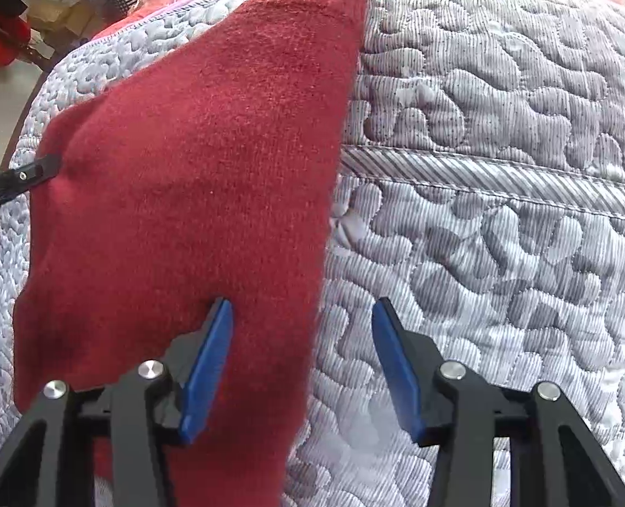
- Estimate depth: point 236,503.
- about 12.0 centimeters
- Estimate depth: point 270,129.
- about 12.8 centimeters
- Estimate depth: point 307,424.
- about 16.3 centimeters
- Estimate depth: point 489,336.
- about 14.0 centimeters
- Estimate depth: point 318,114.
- about 13.5 centimeters
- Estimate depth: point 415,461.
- about 13.9 centimeters
